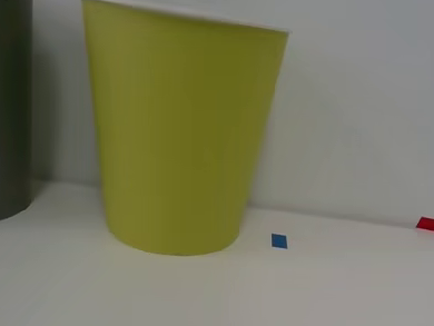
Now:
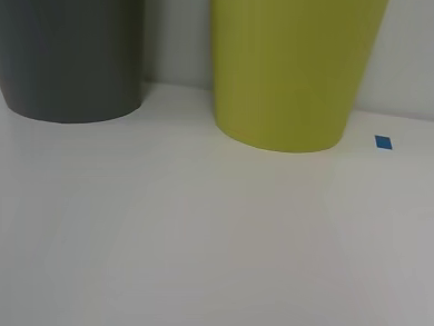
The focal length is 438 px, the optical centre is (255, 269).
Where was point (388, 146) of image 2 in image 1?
[284, 245]
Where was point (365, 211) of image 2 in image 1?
[252, 319]
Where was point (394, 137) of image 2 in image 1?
[290, 235]
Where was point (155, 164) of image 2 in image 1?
[31, 273]
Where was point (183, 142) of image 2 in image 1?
[68, 247]
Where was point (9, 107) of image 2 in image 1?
out of view
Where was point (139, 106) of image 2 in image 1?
[29, 205]
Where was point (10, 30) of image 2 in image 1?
out of view
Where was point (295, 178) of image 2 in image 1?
[183, 284]
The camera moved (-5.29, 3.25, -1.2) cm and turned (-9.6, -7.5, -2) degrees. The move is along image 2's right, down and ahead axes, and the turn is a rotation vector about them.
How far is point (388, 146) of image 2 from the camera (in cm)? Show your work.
Match in image 1: (284, 245)
Lens distortion: small
Without the rotation = (284, 245) rotated by (9.6, 7.5, 2) degrees = (346, 171)
Disparity in x = 346 - 388 = -42 px
Pixels from centre = 346 - 255 = 91 px
Depth = (focal length * move right - pixels from centre * move ahead) / disparity = (438 * (-5.29) - 91 * (-1.2)) / (-42) = (-2317.02 - (-109.2)) / (-42) = -2207.82 / (-42) = 52.6 cm
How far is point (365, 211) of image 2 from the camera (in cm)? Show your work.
Match in image 1: (252, 319)
Lens distortion: small
Without the rotation = (252, 319) rotated by (9.6, 7.5, 2) degrees = (309, 246)
Disparity in x = 309 - 365 = -56 px
Pixels from centre = 309 - 255 = 54 px
Depth = (focal length * move right - pixels from centre * move ahead) / disparity = (438 * (-5.29) - 54 * (-1.2)) / (-56) = (-2317.02 - (-64.8)) / (-56) = -2252.22 / (-56) = 40.2 cm
